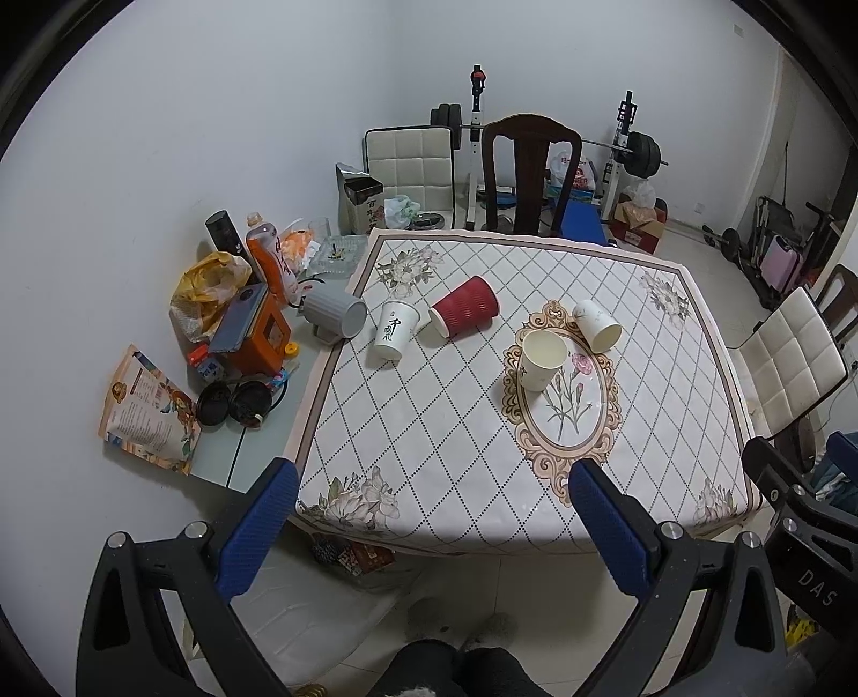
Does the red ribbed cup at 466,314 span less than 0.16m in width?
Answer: yes
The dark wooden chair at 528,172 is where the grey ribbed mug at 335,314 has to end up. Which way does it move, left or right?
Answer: right
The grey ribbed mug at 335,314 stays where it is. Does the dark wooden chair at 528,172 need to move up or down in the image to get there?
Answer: down
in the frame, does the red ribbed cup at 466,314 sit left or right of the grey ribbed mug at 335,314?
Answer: right
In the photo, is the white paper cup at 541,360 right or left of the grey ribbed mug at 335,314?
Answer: right
